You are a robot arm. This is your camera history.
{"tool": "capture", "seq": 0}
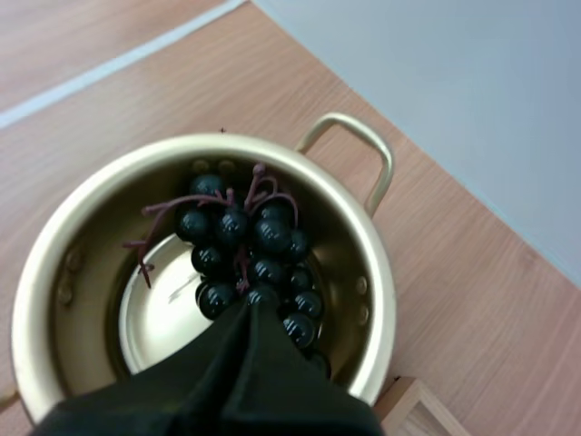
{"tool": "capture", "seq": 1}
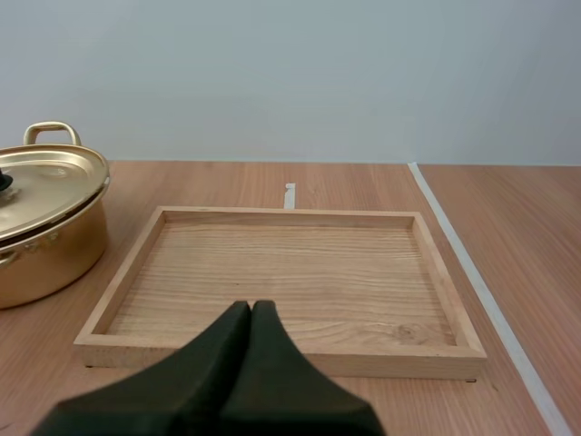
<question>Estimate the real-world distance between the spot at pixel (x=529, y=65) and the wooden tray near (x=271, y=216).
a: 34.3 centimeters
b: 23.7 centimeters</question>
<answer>a: 34.3 centimeters</answer>
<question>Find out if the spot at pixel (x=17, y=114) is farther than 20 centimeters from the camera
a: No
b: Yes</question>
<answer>b: Yes</answer>
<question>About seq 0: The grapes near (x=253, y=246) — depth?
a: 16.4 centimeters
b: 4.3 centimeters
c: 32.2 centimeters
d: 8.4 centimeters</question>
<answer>a: 16.4 centimeters</answer>
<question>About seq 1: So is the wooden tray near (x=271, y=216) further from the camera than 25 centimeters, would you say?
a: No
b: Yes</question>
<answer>b: Yes</answer>
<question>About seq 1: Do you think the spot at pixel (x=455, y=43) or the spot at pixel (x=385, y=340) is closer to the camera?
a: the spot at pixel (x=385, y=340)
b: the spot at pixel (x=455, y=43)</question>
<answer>a: the spot at pixel (x=385, y=340)</answer>
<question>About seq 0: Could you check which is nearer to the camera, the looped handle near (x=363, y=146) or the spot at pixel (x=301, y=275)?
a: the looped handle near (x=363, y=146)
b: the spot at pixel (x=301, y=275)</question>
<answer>b: the spot at pixel (x=301, y=275)</answer>
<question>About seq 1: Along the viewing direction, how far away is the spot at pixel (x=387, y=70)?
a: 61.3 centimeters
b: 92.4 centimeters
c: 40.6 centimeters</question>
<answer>c: 40.6 centimeters</answer>
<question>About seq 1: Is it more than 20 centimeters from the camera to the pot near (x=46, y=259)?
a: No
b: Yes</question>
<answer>b: Yes</answer>
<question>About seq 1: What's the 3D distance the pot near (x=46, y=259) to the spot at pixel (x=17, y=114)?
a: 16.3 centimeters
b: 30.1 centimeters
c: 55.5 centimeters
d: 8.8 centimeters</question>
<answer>b: 30.1 centimeters</answer>
